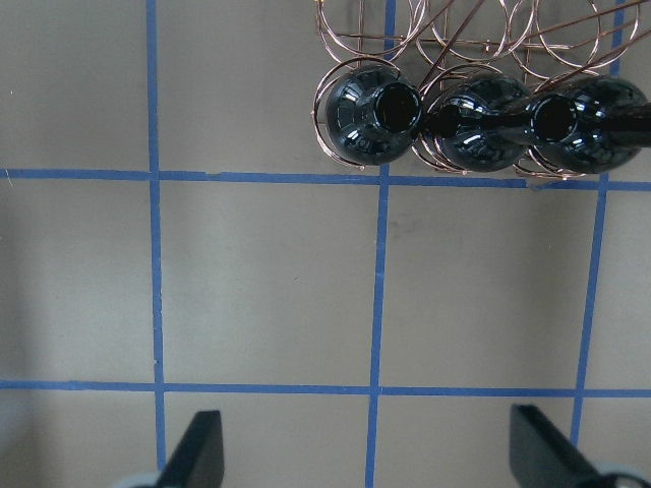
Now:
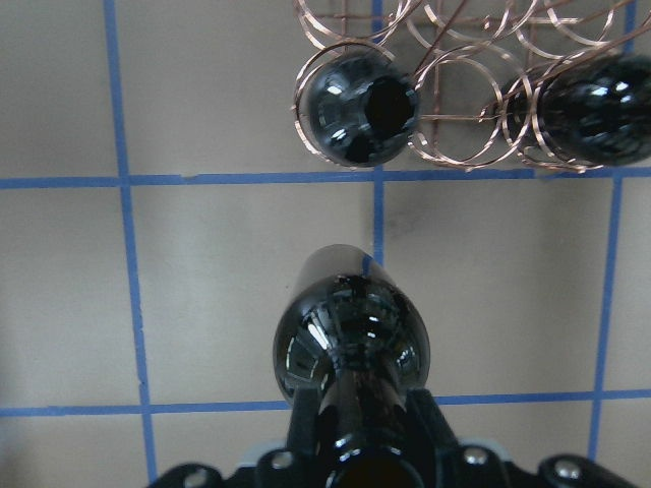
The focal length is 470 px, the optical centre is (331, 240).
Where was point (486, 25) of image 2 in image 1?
[487, 48]
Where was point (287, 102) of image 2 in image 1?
[305, 110]
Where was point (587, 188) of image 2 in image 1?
[574, 199]
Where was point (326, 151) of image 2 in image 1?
[340, 151]
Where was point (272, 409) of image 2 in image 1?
[275, 392]
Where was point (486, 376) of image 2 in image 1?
[477, 370]
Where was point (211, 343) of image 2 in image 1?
[223, 327]
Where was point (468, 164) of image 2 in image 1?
[466, 171]
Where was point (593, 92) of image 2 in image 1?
[575, 107]
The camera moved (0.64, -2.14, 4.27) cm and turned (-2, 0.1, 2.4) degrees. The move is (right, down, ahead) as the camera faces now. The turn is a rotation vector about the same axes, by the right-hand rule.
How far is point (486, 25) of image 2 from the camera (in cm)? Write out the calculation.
Match in image 1: (487, 48)
Lens distortion: small
Corrected for the turn = (487, 48) rotated by (2, -0.1, -2.4) degrees = (480, 22)
Shift in x = 480 - 486 = -6 px, too small to triangulate
Estimated depth ≈ 42.7 cm
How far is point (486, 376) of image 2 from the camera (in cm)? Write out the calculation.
Match in image 1: (477, 370)
Lens distortion: small
Corrected for the turn = (477, 370) rotated by (2, -0.1, -2.4) degrees = (480, 346)
Shift in y = 346 - 376 = -30 px
Pixels from centre = 346 - 240 = 106 px
Depth = (focal length * move down - pixels from centre * move ahead) / shift = (470 * (-2.14) - 106 * 4.27) / (-30) = (-1005.8 - 452.62) / (-30) = -1458.42 / (-30) = 48.6 cm
